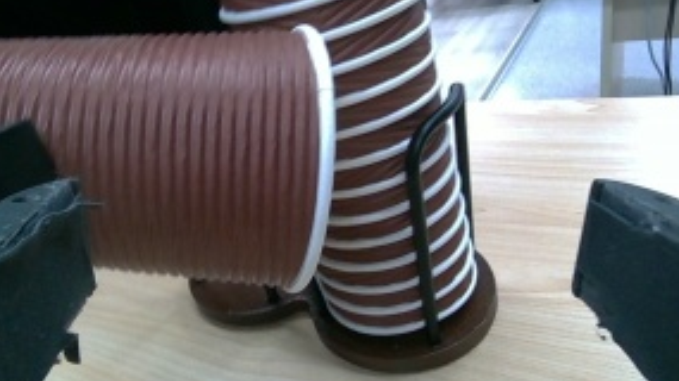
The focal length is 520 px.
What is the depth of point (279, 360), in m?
0.293
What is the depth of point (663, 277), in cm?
7.3
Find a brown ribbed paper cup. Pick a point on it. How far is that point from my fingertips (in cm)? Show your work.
Where the fingertips would meet: at (330, 208), depth ~ 11.2 cm
Brown ribbed paper cup: at (187, 125), depth ~ 16.3 cm
Ahead = object depth - fingertip depth = 16.3 - 11.2 = 5.1 cm
Right of the fingertips ~ -4.1 cm
Down from the fingertips ~ -2.2 cm
Total distance = sqrt(ahead**2 + right**2 + down**2) = sqrt(5.1**2 + (-4.1)**2 + (-2.2)**2) = 6.9 cm
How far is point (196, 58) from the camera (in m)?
0.171
